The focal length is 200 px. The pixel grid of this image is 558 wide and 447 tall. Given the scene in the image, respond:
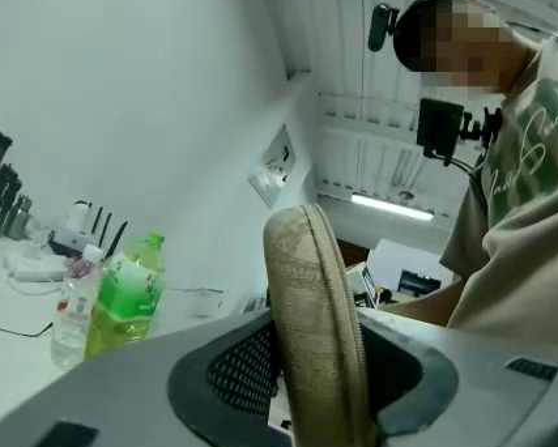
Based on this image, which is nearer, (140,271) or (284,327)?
(284,327)

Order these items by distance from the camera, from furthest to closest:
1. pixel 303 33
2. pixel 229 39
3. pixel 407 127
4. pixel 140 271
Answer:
pixel 407 127 → pixel 303 33 → pixel 229 39 → pixel 140 271

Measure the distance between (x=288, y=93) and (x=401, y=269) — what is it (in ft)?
15.583

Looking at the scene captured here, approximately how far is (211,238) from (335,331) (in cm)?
128.0

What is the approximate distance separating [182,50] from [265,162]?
0.940 meters

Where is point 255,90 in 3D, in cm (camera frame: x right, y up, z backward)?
(-21.5, 104.9, -141.0)

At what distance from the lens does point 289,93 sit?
5.348ft

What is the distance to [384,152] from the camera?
2.277m

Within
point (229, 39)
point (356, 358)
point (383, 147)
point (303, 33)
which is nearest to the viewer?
point (356, 358)

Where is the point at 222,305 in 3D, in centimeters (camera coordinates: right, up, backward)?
(-47.4, -67.4, -159.5)

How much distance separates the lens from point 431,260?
4.012 meters

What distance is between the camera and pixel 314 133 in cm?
213.2

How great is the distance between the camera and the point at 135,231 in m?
1.001

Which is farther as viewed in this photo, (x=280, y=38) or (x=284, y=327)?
(x=280, y=38)

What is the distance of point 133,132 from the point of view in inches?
32.60

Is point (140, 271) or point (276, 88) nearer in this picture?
point (140, 271)

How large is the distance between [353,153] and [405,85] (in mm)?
1275

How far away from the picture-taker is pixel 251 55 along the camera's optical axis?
1221 millimetres

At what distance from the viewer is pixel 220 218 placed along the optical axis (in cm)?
129.0

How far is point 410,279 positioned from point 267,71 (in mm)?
5200

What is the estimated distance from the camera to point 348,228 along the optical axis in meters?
4.259

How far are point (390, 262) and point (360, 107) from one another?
13.316 feet

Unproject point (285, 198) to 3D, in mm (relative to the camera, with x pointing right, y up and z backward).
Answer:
(63, 259, -2005)
